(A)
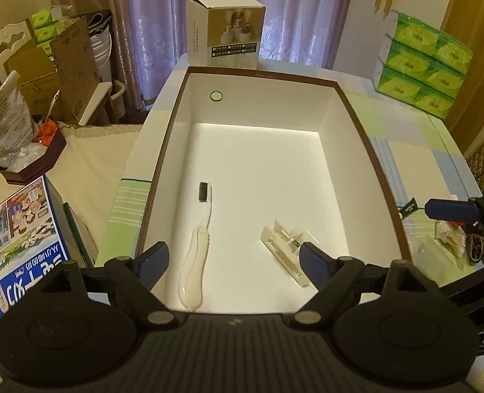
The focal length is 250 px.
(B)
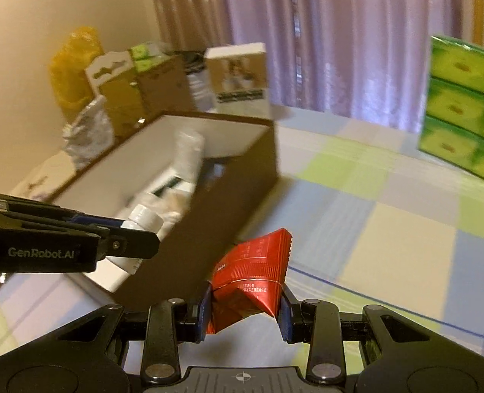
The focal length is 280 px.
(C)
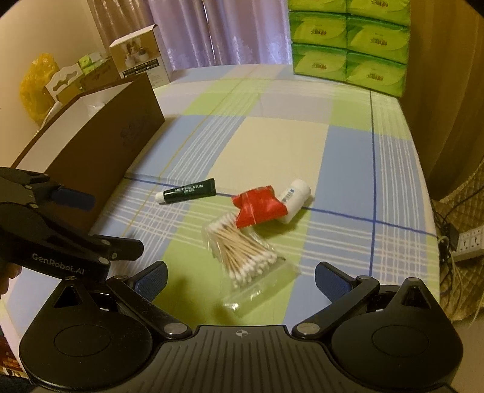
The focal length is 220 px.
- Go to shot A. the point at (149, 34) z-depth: 48.1 inches
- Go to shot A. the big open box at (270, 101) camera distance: 15.6 inches
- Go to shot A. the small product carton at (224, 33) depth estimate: 17.1 inches
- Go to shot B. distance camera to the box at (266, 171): 17.4 inches
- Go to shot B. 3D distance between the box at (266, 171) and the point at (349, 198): 5.6 inches
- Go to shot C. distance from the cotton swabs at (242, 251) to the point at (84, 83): 50.7 inches
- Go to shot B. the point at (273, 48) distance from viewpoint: 57.6 inches
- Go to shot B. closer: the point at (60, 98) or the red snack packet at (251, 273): The red snack packet at (251, 273)
